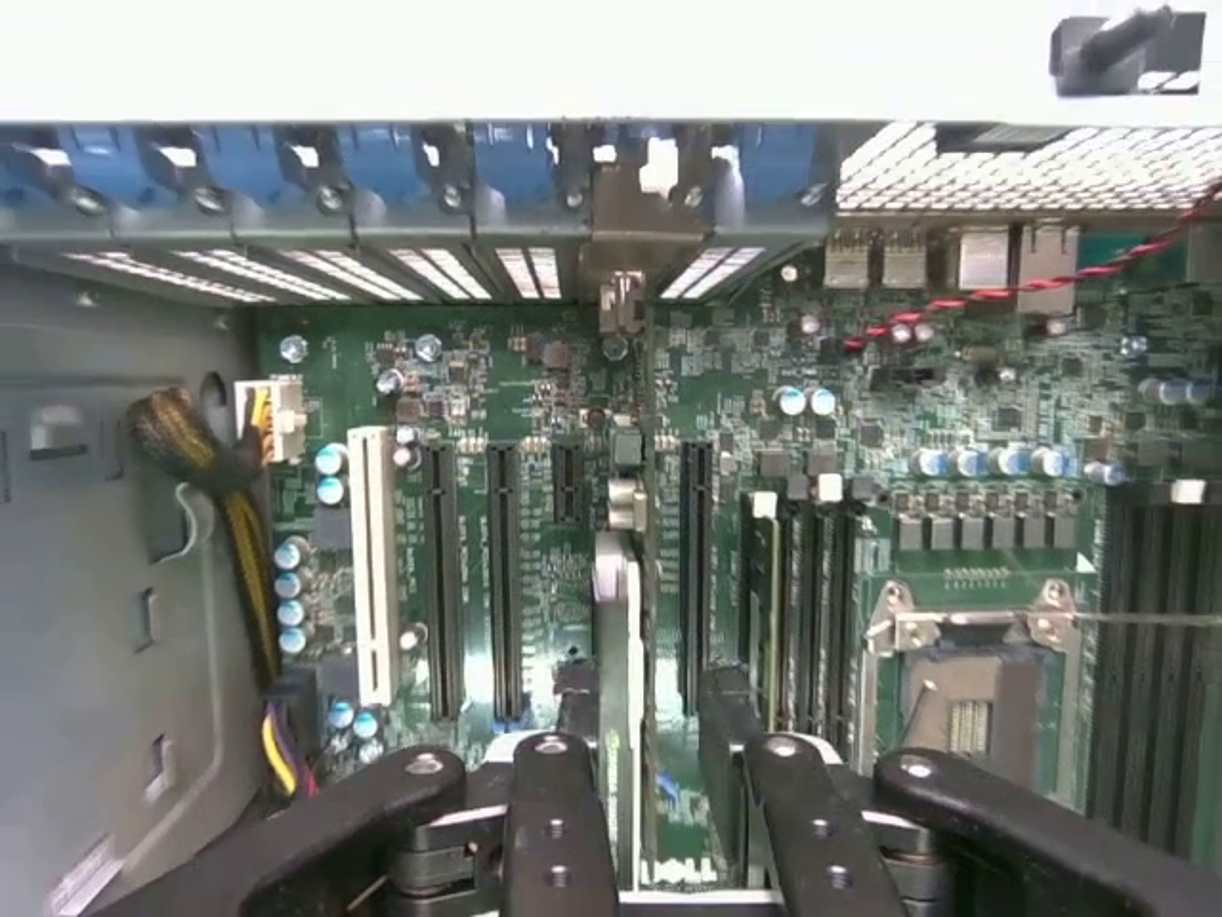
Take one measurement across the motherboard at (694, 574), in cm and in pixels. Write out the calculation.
True size: about 27.8 cm
Endpoints: (280, 613), (1128, 535)
Size in pixels = sqrt((1128 - 280)^2 + (613 - 535)^2) = 852 px
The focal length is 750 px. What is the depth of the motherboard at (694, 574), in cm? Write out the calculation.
Depth = focal length * true size / size in pixels = 750 * 27.8 / 852 = 24.5 cm
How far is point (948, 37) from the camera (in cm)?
8.7
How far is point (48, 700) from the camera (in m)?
0.148
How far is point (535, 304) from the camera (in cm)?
23.4
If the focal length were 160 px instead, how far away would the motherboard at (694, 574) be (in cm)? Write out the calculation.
Depth = focal length * true size / size in pixels = 160 * 27.8 / 852 = 5.2 cm
